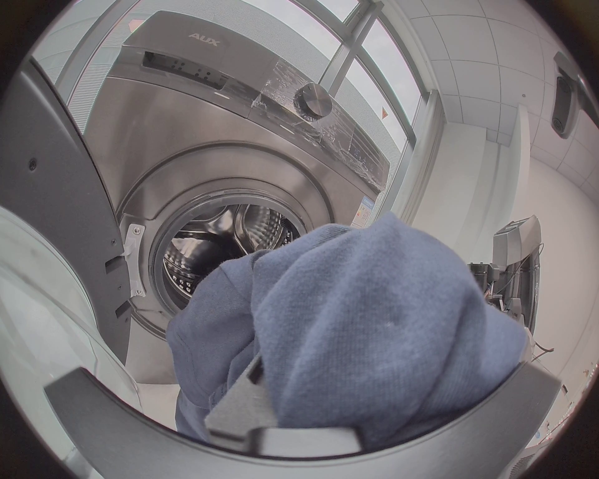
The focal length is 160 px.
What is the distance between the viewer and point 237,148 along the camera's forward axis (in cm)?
19.7

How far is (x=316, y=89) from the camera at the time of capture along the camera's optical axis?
0.636ft

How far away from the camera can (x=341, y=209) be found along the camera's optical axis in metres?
0.35

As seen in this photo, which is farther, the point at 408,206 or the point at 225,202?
the point at 408,206

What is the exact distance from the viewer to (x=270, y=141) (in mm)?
211

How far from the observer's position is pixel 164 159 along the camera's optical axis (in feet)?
0.50

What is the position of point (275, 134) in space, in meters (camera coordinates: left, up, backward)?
(0.034, 0.151, -0.207)

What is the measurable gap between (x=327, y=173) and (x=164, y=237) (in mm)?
288

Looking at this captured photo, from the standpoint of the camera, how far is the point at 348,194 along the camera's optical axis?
0.34 metres

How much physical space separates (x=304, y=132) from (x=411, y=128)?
2269 millimetres

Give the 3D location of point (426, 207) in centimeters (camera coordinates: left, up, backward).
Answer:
(-185.6, 45.4, -197.5)

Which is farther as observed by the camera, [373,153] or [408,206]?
[408,206]

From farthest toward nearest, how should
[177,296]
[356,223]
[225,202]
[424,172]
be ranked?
[424,172], [356,223], [177,296], [225,202]

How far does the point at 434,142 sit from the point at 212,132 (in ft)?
9.04

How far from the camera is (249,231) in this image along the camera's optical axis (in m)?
0.58

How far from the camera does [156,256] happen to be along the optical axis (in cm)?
19.3

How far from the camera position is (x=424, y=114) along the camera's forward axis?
1467 mm

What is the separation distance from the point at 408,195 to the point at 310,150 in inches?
76.38

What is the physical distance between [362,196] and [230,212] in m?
0.39

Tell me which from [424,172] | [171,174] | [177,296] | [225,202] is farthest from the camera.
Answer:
[424,172]

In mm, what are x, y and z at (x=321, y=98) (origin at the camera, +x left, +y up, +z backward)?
(-36, 221, -203)

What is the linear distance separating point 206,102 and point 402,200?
2057mm

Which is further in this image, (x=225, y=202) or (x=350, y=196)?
(x=350, y=196)
